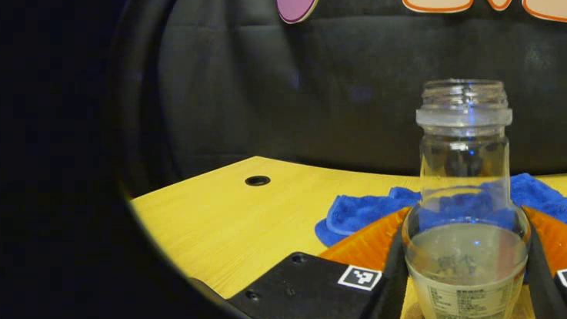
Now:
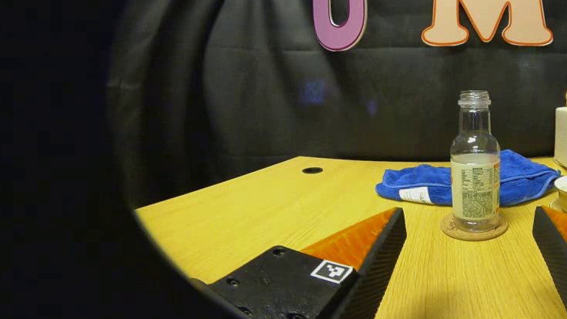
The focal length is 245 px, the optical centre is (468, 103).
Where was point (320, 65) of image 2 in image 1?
[277, 43]
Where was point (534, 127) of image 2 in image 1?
[552, 134]
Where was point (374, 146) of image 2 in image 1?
[339, 149]
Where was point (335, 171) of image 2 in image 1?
[285, 183]
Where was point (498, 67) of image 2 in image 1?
[515, 48]
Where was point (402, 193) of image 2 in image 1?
hidden
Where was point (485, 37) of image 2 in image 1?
[498, 4]
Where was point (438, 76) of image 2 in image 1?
[426, 57]
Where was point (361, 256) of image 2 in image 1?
on the gripper
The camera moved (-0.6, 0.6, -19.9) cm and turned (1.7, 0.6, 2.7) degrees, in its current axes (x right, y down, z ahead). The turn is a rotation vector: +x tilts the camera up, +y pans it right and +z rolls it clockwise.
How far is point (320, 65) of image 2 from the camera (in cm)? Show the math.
In image 1: (277, 43)
Lens distortion: too large to triangulate
Estimated depth ≈ 57.9 cm
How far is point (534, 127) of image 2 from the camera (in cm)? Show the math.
In image 1: (552, 134)
Lens distortion: too large to triangulate
Estimated depth ≈ 64.9 cm
